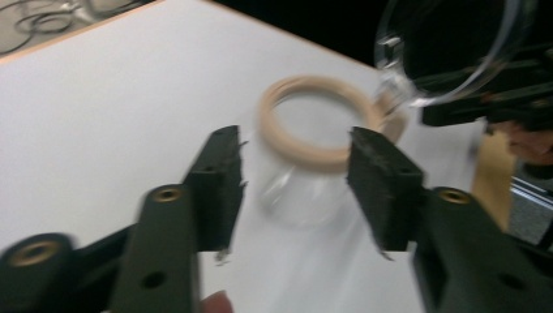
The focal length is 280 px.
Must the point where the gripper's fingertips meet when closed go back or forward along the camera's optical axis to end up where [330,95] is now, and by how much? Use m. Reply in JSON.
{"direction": "forward", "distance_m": 0.097}

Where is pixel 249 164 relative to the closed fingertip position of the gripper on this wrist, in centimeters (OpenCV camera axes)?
(-3.0, 1.3, 16.0)

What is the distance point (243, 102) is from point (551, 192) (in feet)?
4.26

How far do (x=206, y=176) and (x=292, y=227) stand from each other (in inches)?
6.46

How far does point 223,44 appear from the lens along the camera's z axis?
0.40 m

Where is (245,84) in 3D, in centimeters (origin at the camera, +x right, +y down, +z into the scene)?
(-3.8, -8.8, 34.6)

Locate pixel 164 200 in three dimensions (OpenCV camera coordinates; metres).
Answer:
(-0.030, 0.012, 0.075)

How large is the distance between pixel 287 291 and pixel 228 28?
1.246 feet

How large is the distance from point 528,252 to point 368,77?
0.35 metres

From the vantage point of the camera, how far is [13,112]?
0.28 m

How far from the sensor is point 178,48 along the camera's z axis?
1.252 feet

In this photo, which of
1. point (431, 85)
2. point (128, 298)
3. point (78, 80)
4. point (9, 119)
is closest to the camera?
point (128, 298)

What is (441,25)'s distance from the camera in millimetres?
158

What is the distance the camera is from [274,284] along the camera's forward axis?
0.20 m

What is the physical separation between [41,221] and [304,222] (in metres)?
0.20

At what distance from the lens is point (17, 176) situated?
237 millimetres

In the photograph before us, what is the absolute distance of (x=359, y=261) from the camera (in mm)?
218

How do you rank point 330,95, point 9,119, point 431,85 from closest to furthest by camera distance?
point 431,85, point 330,95, point 9,119

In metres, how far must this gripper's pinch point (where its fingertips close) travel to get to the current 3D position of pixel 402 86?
0.11

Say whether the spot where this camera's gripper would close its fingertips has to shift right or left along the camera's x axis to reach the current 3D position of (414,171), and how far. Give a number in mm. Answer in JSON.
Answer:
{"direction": "right", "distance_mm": 32}

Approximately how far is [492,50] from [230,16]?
1.346ft

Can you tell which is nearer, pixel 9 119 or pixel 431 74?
pixel 431 74

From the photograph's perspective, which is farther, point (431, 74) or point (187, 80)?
point (187, 80)

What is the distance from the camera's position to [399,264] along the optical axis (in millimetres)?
219

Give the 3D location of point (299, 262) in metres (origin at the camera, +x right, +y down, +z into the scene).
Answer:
(0.017, 0.080, 0.213)

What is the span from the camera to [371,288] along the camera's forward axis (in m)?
0.20

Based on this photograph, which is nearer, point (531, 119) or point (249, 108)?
point (531, 119)
